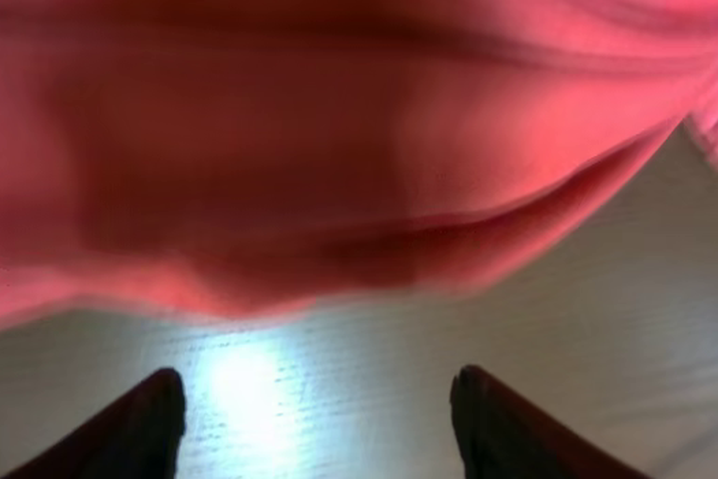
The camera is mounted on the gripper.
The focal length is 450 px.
L/R of the cloth located at (226, 151) w.r.t. gripper = Left.
the cloth located at (226, 151) approach depth from the jaw tips = 6 cm.
the cloth located at (226, 151) vertical displacement from gripper boresight, wrist camera = Up by 3 cm.
